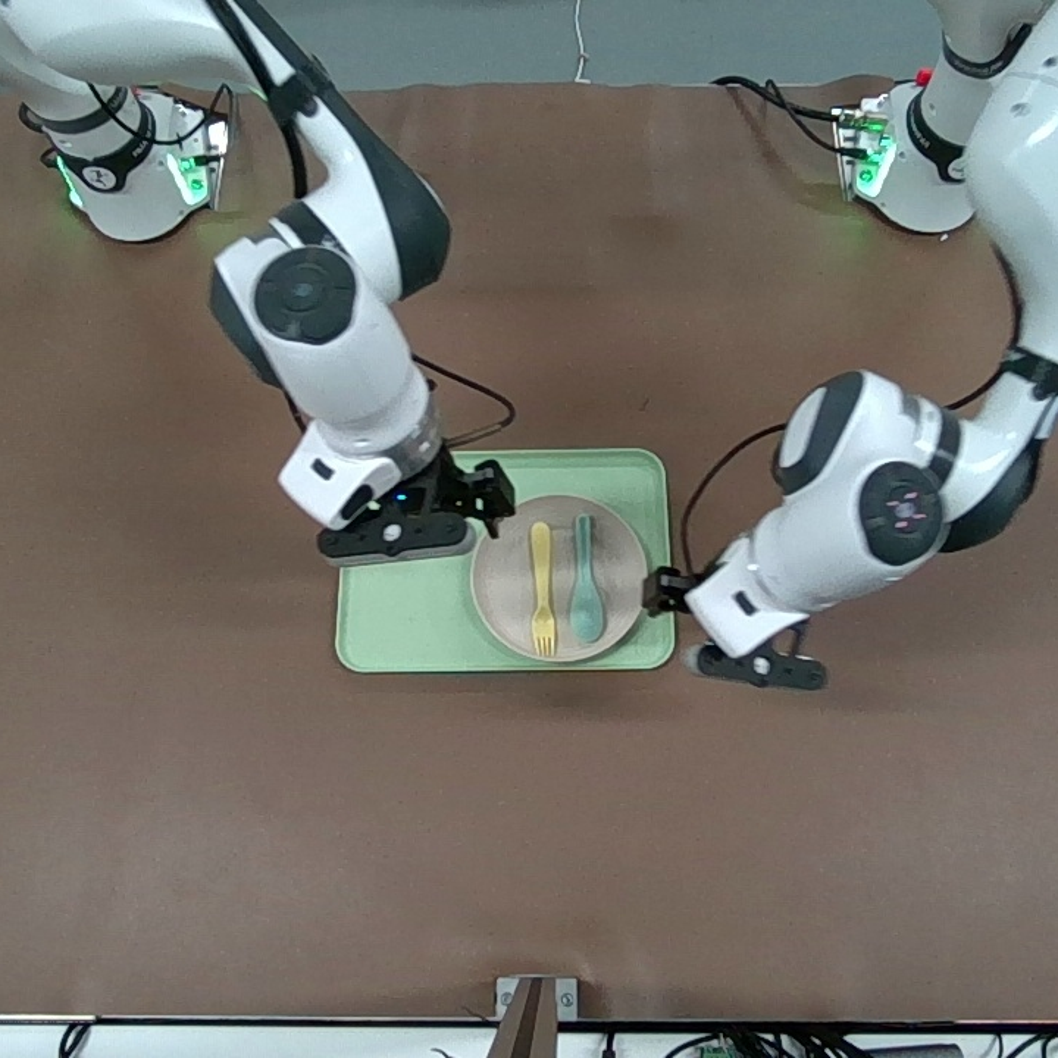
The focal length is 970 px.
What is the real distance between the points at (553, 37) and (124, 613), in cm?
203.1
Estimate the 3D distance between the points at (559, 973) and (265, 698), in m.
0.429
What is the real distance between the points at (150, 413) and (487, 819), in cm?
65.4
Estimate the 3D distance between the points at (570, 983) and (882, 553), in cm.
57.6
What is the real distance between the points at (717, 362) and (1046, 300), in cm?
55.7
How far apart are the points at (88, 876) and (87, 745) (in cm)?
13.9
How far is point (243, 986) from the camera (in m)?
0.980
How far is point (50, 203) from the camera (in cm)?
131.4
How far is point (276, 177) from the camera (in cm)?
134.7
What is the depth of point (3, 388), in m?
1.232
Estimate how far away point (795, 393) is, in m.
1.207
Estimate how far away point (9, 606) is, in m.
1.132
